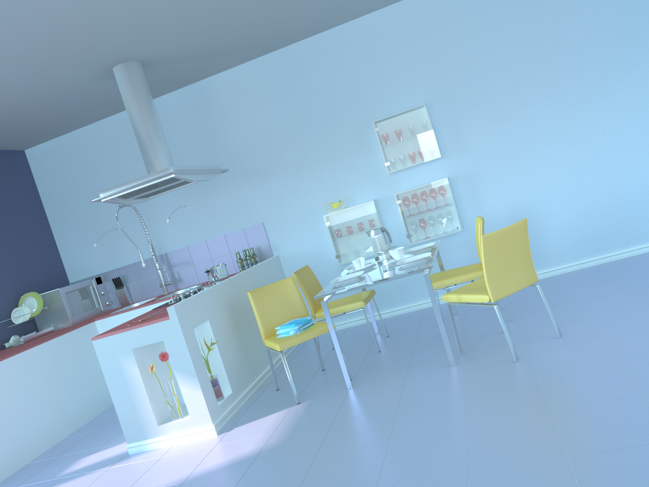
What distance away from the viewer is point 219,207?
5.31 metres

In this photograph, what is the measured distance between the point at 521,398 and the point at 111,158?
4.38 m

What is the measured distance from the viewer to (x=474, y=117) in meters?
4.69

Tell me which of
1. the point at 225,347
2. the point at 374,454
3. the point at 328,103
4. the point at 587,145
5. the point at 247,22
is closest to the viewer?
the point at 374,454

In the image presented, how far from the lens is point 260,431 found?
10.5 feet

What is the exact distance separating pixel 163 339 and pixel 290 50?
280 cm

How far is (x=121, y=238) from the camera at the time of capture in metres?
5.59

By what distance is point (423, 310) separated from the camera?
4903 millimetres

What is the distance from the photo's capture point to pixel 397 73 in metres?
4.79

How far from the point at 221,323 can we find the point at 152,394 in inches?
24.4

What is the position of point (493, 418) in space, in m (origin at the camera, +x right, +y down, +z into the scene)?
(0.73, 0.75, 2.49)

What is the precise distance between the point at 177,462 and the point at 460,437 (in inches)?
62.8

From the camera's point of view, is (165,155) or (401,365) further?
(165,155)

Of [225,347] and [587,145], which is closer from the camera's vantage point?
[225,347]

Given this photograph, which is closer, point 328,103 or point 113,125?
point 328,103

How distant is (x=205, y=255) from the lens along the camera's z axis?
212 inches

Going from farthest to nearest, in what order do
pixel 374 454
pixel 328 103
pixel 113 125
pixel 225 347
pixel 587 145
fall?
pixel 113 125 > pixel 328 103 > pixel 587 145 > pixel 225 347 > pixel 374 454

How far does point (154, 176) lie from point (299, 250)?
168 cm

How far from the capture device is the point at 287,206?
5.16 meters

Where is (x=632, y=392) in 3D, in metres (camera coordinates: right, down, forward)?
(1.25, 0.60, 2.34)

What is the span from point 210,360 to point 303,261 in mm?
1681

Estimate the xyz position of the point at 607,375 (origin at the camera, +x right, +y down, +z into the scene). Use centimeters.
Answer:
(125, 59, 255)

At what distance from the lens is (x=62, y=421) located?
4420mm
